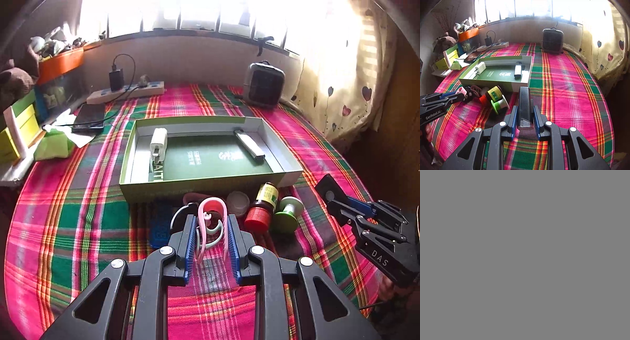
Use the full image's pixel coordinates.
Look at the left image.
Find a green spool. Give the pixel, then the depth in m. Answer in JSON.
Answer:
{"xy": [287, 215], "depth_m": 0.158}

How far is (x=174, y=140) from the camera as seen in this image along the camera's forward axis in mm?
267

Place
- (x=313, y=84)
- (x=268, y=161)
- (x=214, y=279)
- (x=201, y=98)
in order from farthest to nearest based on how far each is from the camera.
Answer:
(x=313, y=84), (x=201, y=98), (x=268, y=161), (x=214, y=279)

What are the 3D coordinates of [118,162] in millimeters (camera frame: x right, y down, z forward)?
(-140, -23, 221)

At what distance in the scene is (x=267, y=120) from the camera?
15.00 inches

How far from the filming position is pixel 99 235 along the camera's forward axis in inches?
5.72

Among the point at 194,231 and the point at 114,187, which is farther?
the point at 114,187

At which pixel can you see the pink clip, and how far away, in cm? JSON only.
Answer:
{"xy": [202, 221], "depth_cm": 11.2}

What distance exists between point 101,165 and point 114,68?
362 mm

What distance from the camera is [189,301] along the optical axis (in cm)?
11.7

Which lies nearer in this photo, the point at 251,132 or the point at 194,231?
the point at 194,231

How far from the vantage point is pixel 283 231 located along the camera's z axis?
0.172m

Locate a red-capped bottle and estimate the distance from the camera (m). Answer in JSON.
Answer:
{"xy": [261, 212], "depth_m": 0.162}

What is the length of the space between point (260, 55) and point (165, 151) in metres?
0.570

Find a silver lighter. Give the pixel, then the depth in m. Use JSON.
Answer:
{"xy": [249, 145], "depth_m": 0.266}

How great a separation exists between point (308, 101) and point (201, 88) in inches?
18.04

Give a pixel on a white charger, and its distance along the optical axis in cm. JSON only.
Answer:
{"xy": [158, 144], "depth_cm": 20.7}

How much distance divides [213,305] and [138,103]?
0.455 meters

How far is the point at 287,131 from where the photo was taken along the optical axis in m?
0.357

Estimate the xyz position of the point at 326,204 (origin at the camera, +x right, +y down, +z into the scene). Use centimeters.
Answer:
(14.5, 3.3, 16.0)

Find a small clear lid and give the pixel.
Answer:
(238, 203)

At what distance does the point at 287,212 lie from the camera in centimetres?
17.0

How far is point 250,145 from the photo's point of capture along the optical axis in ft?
0.869
